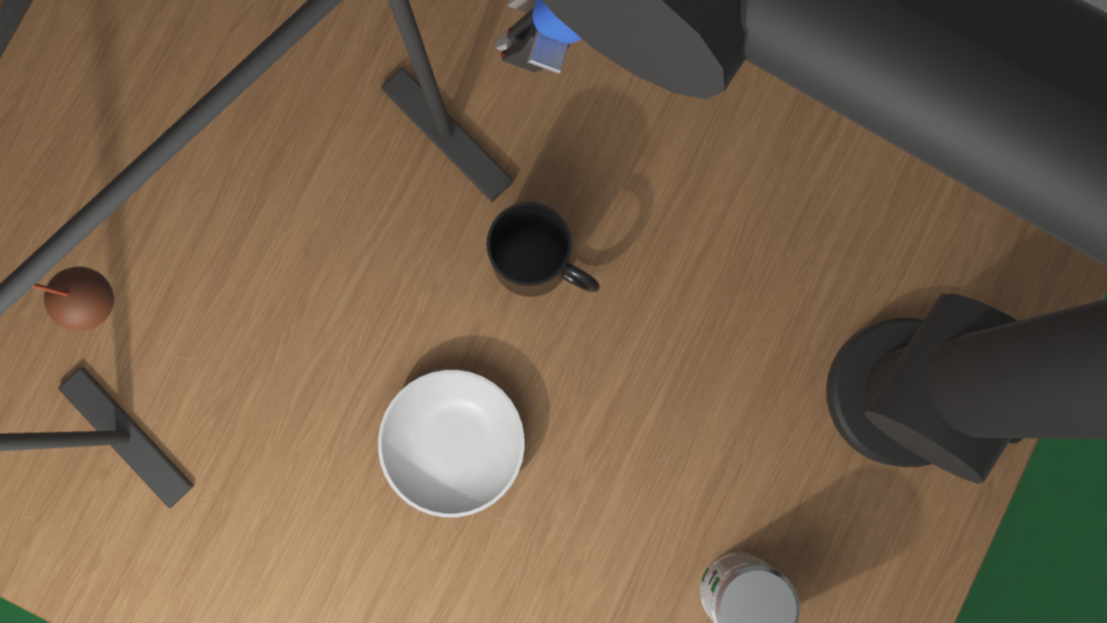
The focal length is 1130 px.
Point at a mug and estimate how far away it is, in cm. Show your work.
Position in the image: (534, 251)
Opposite edges: (507, 207), (553, 290)
Size in the image = sqrt((553 - 507)**2 + (290 - 207)**2) = 95 px
Actual size ~ 8.7 cm
Depth = focal length * actual size / size in the image = 1130 * 8.7 / 95 = 103.5 cm
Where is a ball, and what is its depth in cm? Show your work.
Position in the image: (80, 300)
Opposite edges: (79, 266), (79, 330)
Size in the image = 330 - 266 = 64 px
Actual size ~ 4.2 cm
Depth = focal length * actual size / size in the image = 1130 * 4.2 / 64 = 74.2 cm
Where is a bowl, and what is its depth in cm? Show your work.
Position in the image: (451, 443)
Opposite edges: (451, 370), (451, 516)
Size in the image = 516 - 370 = 146 px
Actual size ~ 13.8 cm
Depth = focal length * actual size / size in the image = 1130 * 13.8 / 146 = 106.8 cm
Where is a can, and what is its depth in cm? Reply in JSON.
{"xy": [747, 591], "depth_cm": 98.4}
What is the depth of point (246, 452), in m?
1.104
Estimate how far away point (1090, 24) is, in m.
0.428
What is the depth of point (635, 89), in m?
1.139
